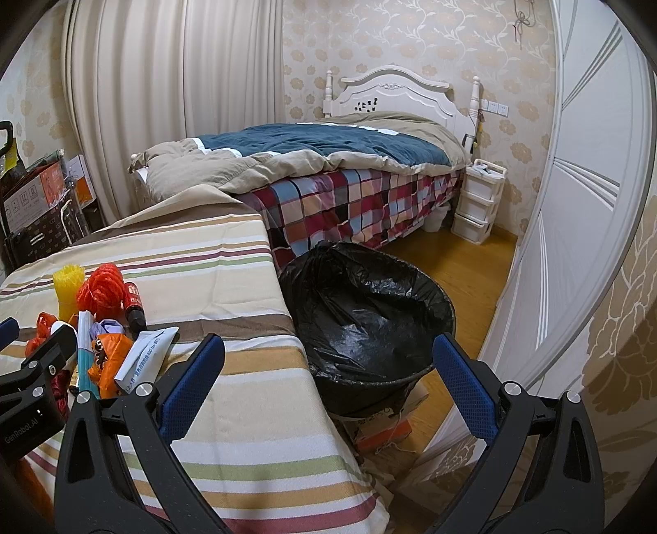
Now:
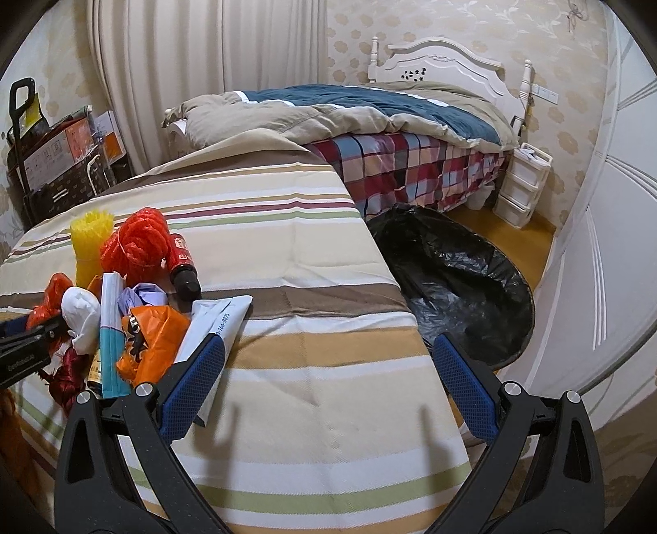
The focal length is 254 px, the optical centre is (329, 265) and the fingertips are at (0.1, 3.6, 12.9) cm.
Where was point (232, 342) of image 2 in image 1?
[162, 359]
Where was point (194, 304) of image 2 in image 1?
[140, 334]
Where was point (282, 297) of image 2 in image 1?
[199, 327]
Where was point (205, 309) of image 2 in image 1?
[144, 337]
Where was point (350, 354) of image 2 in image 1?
[240, 366]
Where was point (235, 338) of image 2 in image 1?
[164, 356]
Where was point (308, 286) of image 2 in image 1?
[217, 319]
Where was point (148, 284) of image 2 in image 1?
[110, 320]
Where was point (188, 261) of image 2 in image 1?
[137, 303]
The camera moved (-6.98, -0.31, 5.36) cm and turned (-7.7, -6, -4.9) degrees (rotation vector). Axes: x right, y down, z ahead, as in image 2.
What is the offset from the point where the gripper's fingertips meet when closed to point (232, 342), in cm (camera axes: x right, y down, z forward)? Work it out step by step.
Same point in image 1: (162, 359)
Lens distortion: too large to triangulate
Depth ~ 13.9 cm
Right of the camera ~ -5.8 cm
Down from the camera ~ 4.6 cm
Offset = (right, down, depth) - fingertips = (-5.8, 4.6, 13.9) - (0.1, 3.6, 12.9) = (-5.9, 1.0, 1.0) cm
Between the fingers? no
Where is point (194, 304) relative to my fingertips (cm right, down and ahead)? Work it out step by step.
Same point in image 1: (140, 334)
Lens distortion: too large to triangulate
Depth ~ 15.2 cm
Right of the camera ~ -9.1 cm
Down from the camera ~ 2.7 cm
Offset = (right, down, depth) - fingertips = (-9.1, 2.7, 15.2) - (0.1, 3.6, 12.9) = (-9.2, -0.9, 2.3) cm
Between the fingers? no
